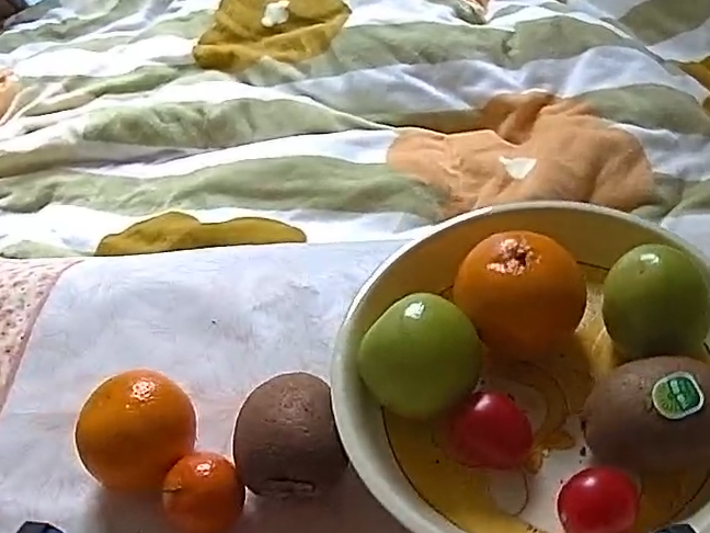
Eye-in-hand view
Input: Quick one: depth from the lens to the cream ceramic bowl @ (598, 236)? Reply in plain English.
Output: The camera depth at the cream ceramic bowl @ (598, 236) is 13.0 inches.
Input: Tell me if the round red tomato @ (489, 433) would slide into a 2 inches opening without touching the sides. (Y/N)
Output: Y
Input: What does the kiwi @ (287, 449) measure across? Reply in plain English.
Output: For the kiwi @ (287, 449), the width is 1.8 inches.
